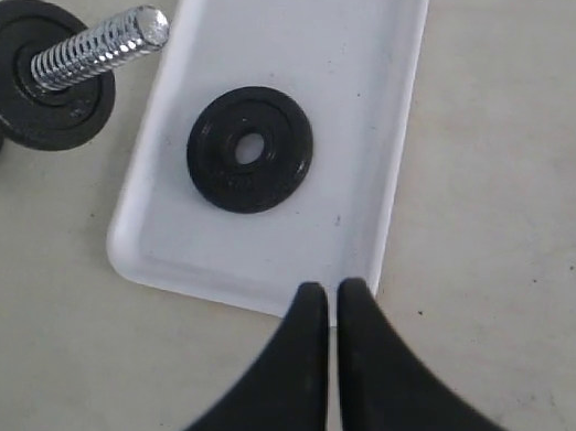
To line up on the white tray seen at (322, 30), the camera view shows the gripper should go up.
